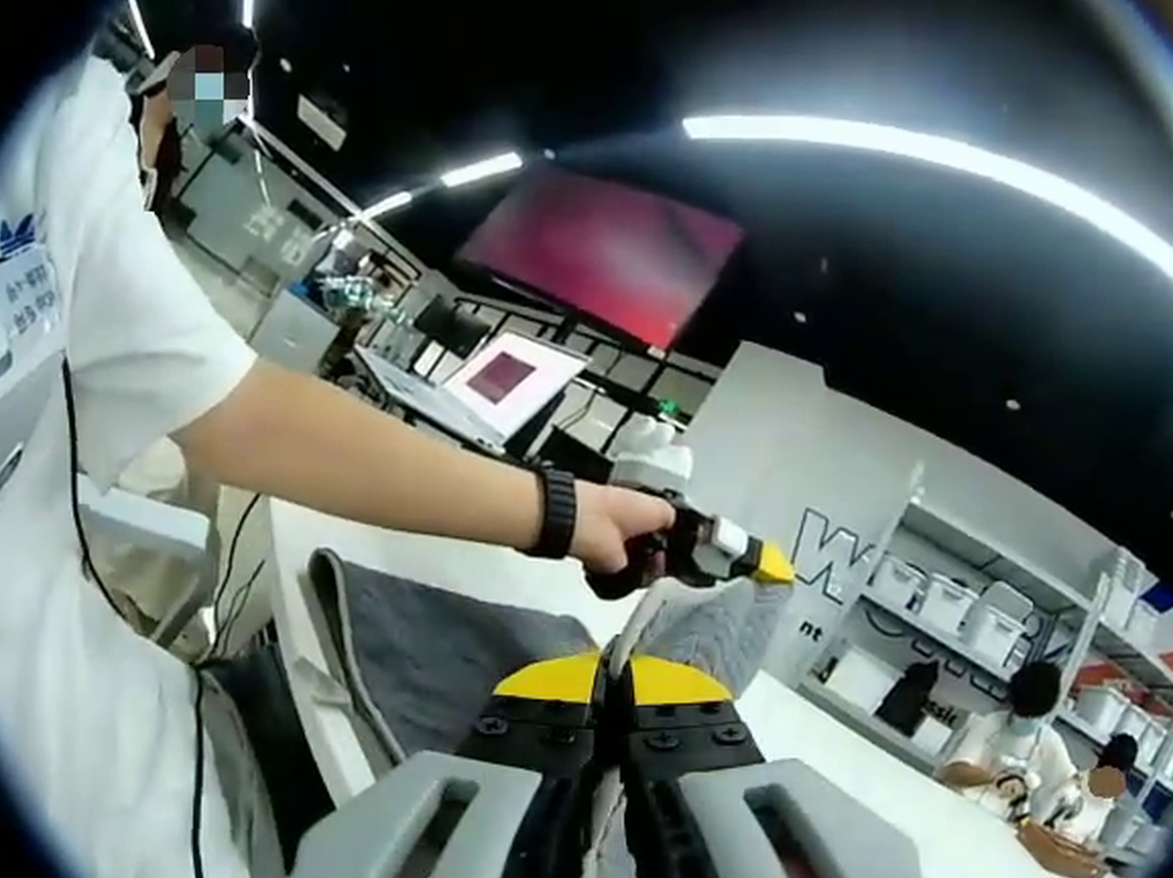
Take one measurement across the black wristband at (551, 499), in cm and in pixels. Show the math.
Physical size ≈ 6.3 cm
Edge pixels: (548, 558), (553, 468)
Size in pixels = √((553 - 548)² + (558 - 468)²) = 90 px
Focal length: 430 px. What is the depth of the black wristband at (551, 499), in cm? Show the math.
Depth = focal length · physical size / size in pixels = 430 · 6.3 / 90 = 30.1 cm
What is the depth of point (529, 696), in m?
0.085
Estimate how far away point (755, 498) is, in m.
2.833
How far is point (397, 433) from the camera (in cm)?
25.1
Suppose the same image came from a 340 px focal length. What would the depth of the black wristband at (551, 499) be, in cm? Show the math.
Depth = focal length · physical size / size in pixels = 340 · 6.3 / 90 = 23.8 cm
